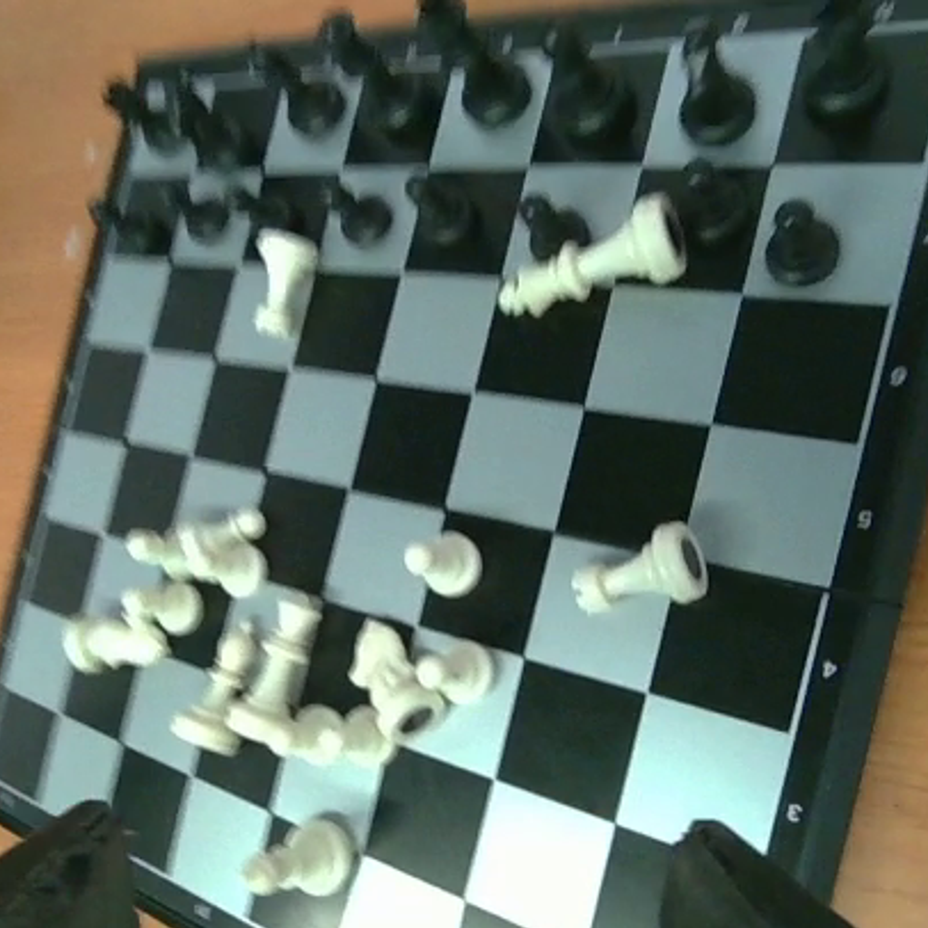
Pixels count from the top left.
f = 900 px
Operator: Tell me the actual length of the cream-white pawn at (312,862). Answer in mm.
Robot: about 27 mm
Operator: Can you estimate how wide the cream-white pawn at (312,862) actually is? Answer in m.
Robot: about 0.018 m
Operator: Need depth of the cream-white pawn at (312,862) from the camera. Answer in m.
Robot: about 0.236 m
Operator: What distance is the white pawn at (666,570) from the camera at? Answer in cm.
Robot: about 19.6 cm
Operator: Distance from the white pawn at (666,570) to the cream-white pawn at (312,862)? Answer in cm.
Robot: about 12.0 cm
